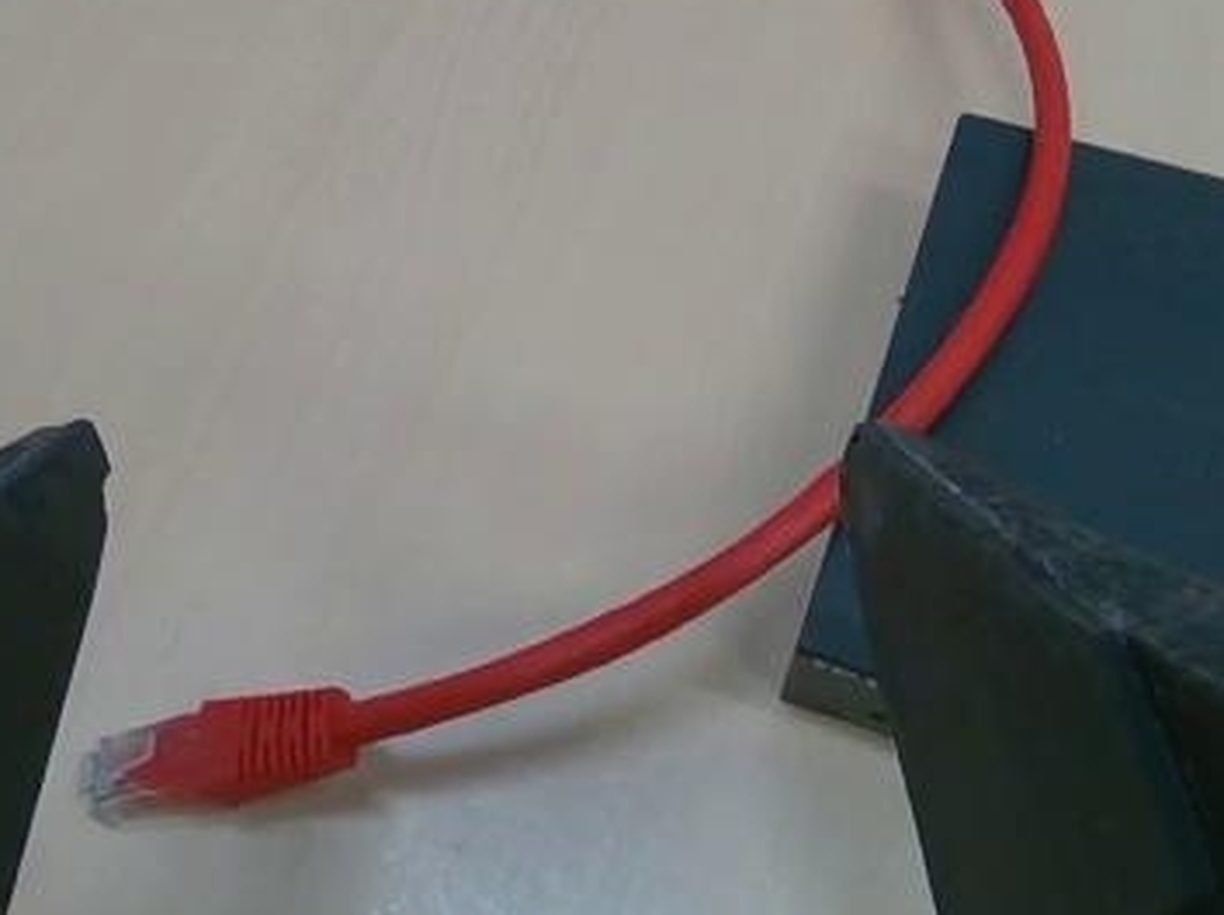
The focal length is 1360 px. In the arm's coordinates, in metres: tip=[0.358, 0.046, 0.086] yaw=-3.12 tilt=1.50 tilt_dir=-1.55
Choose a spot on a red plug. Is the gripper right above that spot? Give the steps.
Red plug: pixel (213, 753)
Spot straight below the gripper: (509, 633)
Error right in the picture ≈ -0.044 m
Error up in the picture ≈ -0.013 m
Picture right, in the arm's axes = (cos(yaw), sin(yaw)) = (cos(-3.12), sin(-3.12)) = (-1.000, -0.022)
Picture up, in the arm's axes = (-sin(yaw), cos(yaw)) = (0.022, -1.000)
Move = error right × picture right + error up × picture up = -0.044 × (-1.000, -0.022) + (-0.013) × (0.022, -1.000) = (0.044, 0.014) m
Goal = tip + move = (0.358, 0.046) + (0.044, 0.014) = (0.402, 0.060) m
Distance to move = √(0.044² + 0.014²) = 0.046 m
Lined up (within 0.02 m)? 0.046 ≥ 0.02, so no
